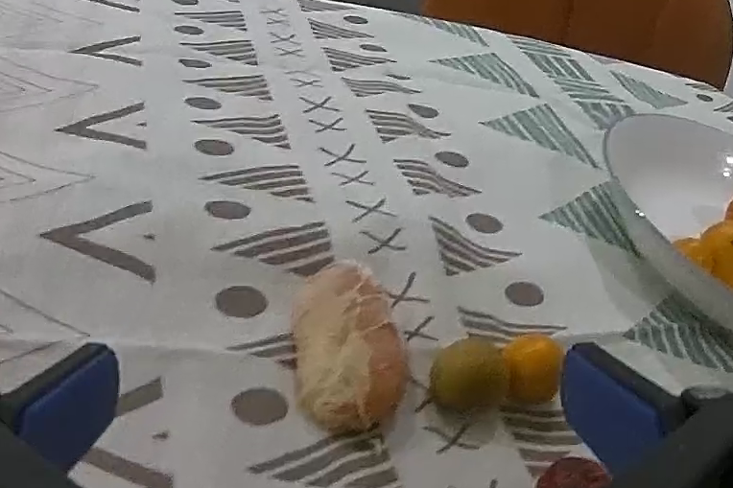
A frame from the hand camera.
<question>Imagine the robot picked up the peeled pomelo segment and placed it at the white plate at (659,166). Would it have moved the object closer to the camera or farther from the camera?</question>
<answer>Farther</answer>
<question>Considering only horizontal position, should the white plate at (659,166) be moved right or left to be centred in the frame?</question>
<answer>Left</answer>
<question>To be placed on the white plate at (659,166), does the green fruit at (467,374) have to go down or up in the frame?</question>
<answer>Up</answer>
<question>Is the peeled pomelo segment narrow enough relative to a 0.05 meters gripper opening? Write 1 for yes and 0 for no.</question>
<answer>1</answer>
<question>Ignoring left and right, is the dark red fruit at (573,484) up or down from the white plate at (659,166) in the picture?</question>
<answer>Down</answer>
